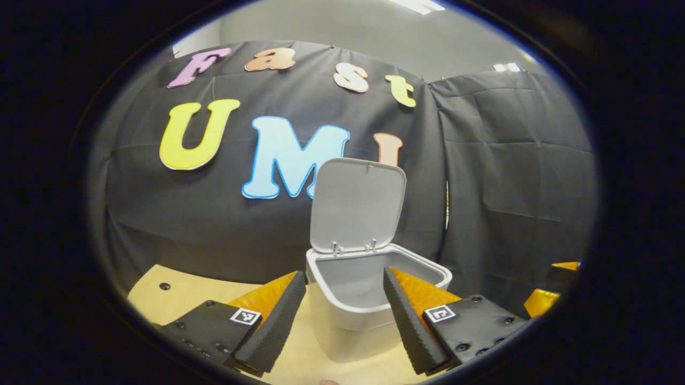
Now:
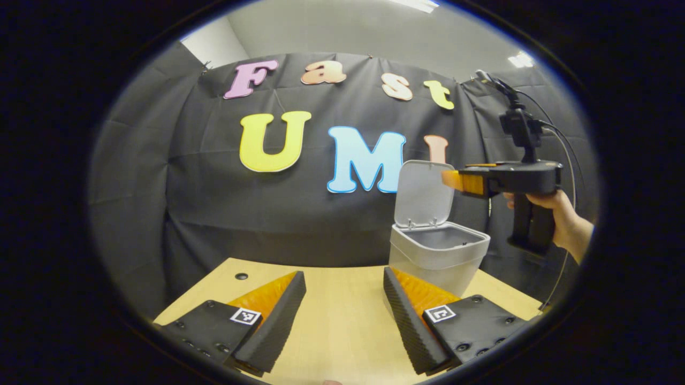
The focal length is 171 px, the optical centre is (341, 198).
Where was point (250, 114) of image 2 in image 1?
[181, 103]
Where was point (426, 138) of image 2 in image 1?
[376, 136]
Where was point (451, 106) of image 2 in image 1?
[413, 103]
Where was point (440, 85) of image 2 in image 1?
[404, 81]
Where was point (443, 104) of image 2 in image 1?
[403, 100]
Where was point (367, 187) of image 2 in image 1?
[293, 192]
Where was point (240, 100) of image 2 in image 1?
[179, 89]
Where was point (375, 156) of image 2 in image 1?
[307, 154]
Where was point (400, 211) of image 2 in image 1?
[320, 229]
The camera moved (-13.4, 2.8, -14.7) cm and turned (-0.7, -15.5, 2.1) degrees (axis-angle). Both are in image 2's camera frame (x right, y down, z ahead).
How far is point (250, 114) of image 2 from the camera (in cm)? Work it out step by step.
Same point in image 1: (181, 103)
Lens distortion: too large to triangulate
Depth ~ 73.1 cm
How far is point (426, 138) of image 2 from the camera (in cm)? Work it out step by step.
Same point in image 1: (376, 136)
Lens distortion: too large to triangulate
Depth ~ 86.6 cm
